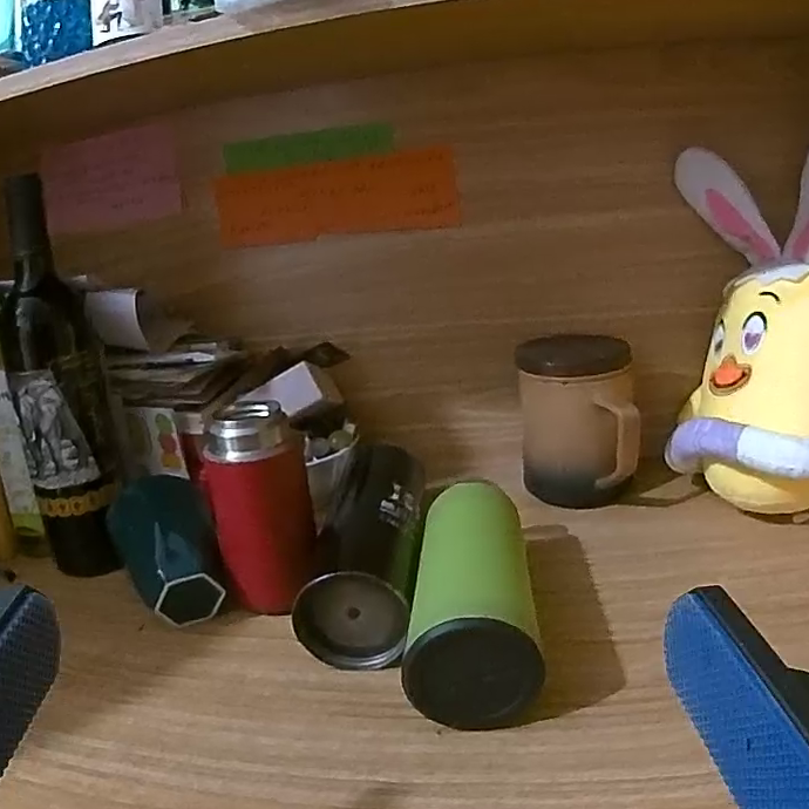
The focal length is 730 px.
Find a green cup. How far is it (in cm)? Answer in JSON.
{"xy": [473, 647], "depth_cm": 30.6}
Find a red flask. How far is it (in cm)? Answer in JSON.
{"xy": [251, 478], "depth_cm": 41.6}
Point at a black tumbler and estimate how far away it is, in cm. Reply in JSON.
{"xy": [355, 610], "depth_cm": 38.0}
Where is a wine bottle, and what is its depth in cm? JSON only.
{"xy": [49, 346], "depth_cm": 47.3}
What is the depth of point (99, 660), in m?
0.405
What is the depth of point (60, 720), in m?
0.347
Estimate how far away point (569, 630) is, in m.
0.388
